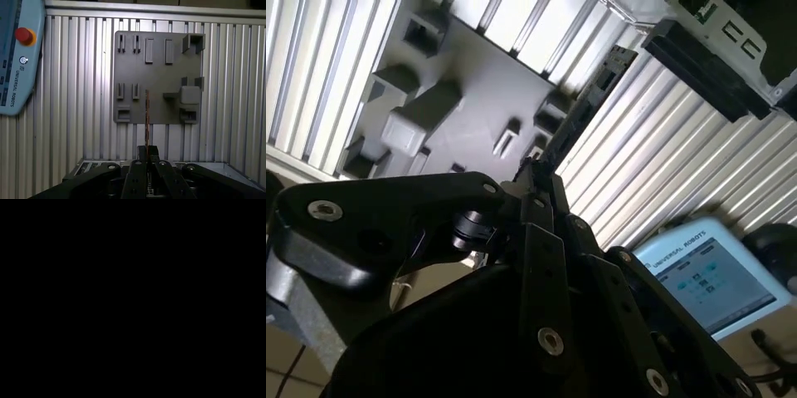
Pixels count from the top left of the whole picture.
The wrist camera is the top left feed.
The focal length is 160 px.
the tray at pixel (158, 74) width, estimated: 20.2 centimeters
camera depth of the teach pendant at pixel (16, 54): 34.7 centimeters
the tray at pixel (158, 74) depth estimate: 38.7 centimeters
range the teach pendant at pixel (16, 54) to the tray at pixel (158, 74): 31.2 centimeters
